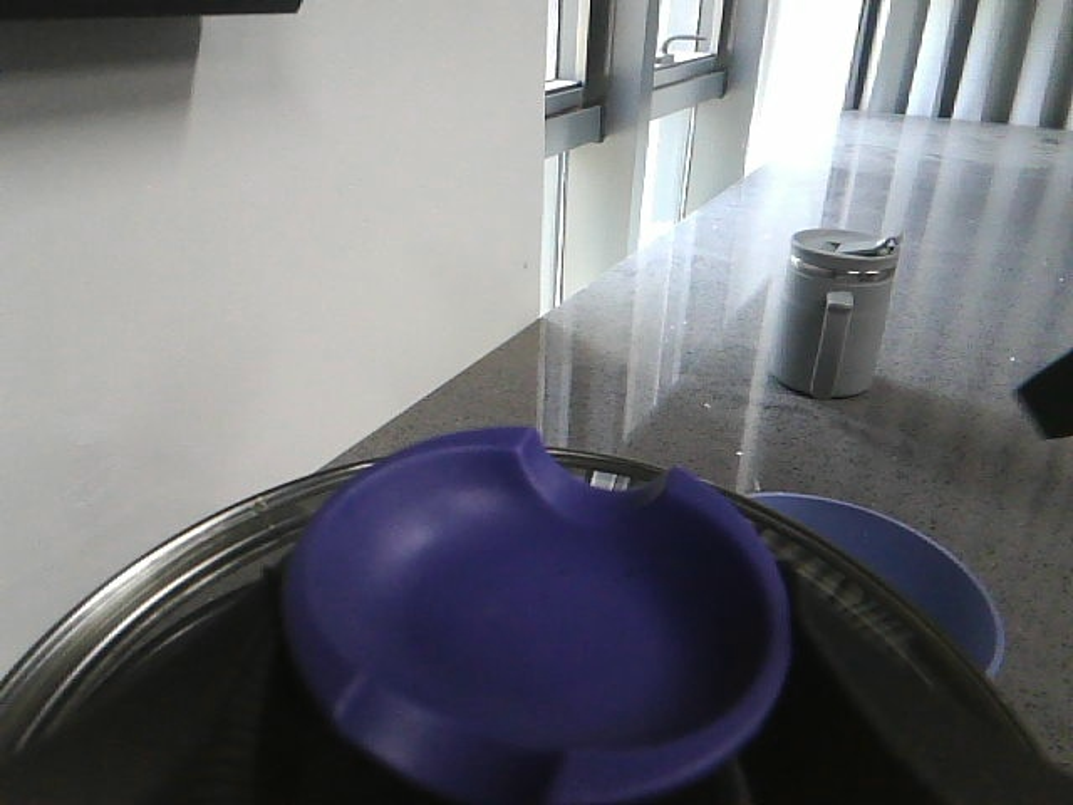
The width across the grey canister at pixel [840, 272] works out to 8.1 centimetres.
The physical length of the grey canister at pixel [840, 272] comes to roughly 14.4 centimetres.
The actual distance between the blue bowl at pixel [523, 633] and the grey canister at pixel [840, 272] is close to 60.1 centimetres.
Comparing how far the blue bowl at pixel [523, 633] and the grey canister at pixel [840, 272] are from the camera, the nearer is the blue bowl.
